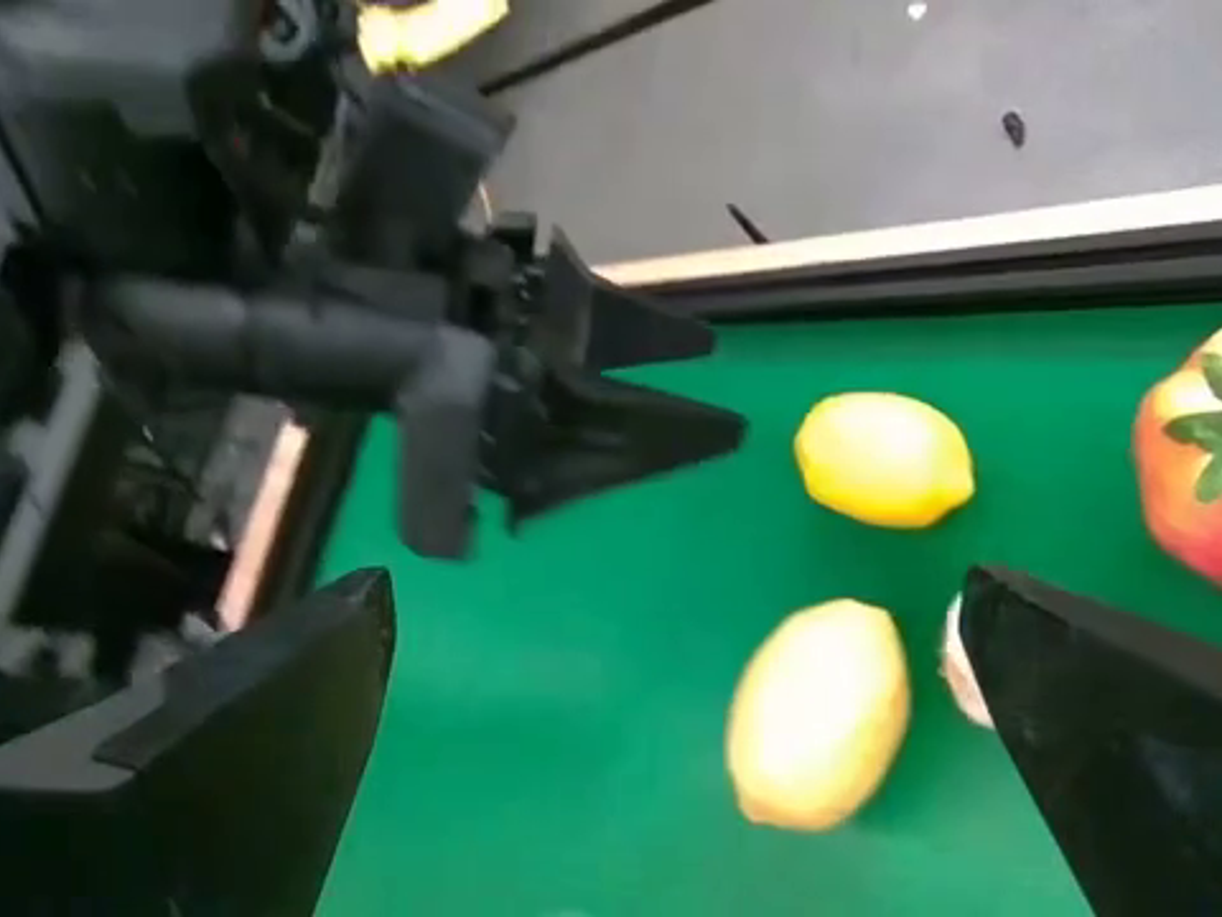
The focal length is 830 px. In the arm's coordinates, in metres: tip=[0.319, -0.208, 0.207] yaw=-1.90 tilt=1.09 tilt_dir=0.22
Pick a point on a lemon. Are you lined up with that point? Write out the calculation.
Lemon: pixel (884, 459)
Going straight down, the gripper lands at: (1157, 771)
Gap right in the picture ≈ -0.043 m
Gap up in the picture ≈ 0.102 m
Picture right, in the arm's axes = (cos(yaw), sin(yaw)) = (cos(-1.90), sin(-1.90)) = (-0.323, -0.946)
Picture up, in the arm's axes = (-sin(yaw), cos(yaw)) = (0.946, -0.323)
Move = gap right × picture right + gap up × picture up = -0.043 × (-0.323, -0.946) + 0.102 × (0.946, -0.323) = (0.110, 0.008) m
Goal = tip + move = (0.319, -0.208) + (0.110, 0.008) = (0.429, -0.200) m
Distance to move = √(0.110² + 0.008²) = 0.110 m
Lined up (within 0.02 m)? 0.110 ≥ 0.02, so no
